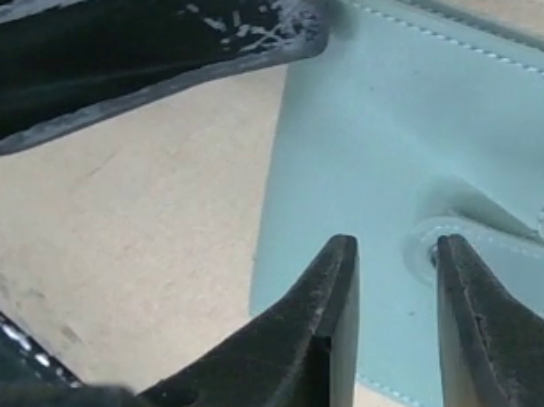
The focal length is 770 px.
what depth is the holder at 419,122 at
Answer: 17.7 cm.
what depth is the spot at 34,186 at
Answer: 28.4 cm.
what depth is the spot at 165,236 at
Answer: 26.0 cm.
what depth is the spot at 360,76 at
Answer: 17.9 cm.
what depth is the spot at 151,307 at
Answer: 27.9 cm.
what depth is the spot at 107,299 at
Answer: 28.9 cm.
